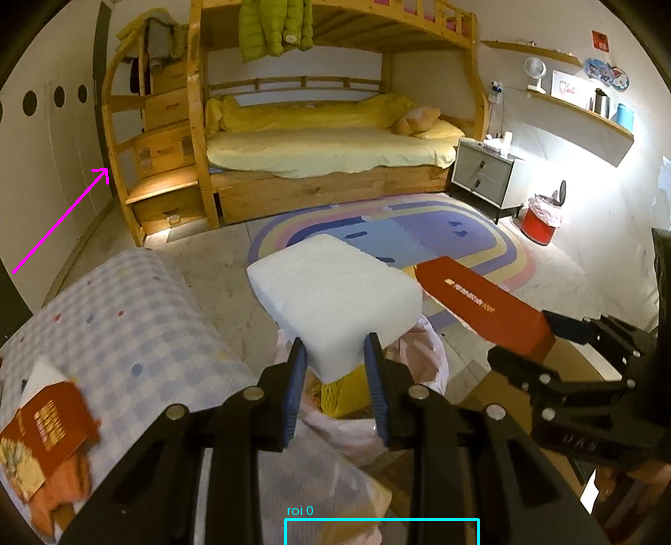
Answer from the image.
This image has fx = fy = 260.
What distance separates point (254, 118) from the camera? 168.1cm
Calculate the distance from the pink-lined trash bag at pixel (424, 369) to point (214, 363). 32.5cm
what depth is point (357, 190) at 137.8cm
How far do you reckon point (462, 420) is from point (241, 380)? 19.5cm
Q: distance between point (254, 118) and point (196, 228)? 113.7cm
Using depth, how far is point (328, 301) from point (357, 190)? 136.2cm
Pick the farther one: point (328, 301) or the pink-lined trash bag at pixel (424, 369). The pink-lined trash bag at pixel (424, 369)
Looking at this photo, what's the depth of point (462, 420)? 6.4cm
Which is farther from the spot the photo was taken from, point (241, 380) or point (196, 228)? Point (196, 228)
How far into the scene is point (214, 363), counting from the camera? 21.0cm
